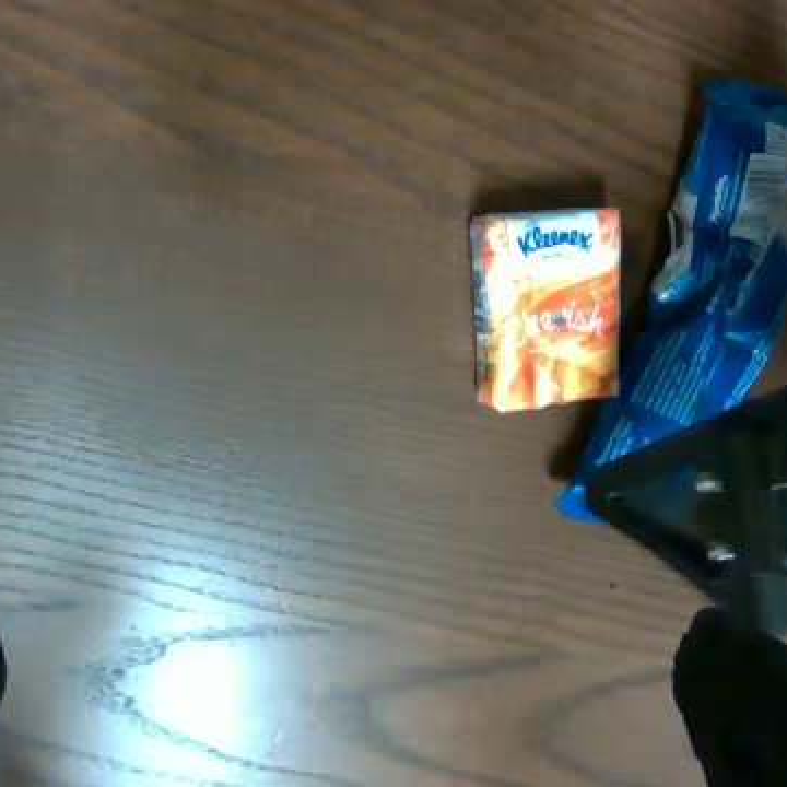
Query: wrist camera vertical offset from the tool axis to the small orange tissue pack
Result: 0.4 cm up
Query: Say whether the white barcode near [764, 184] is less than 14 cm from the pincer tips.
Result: no
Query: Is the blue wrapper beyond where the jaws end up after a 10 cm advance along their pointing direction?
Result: yes
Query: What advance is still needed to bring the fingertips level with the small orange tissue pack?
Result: 18.7 cm
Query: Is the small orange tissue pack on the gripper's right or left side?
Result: right
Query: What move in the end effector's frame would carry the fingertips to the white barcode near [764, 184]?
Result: 16.8 cm right, 2.5 cm up and 21.2 cm forward
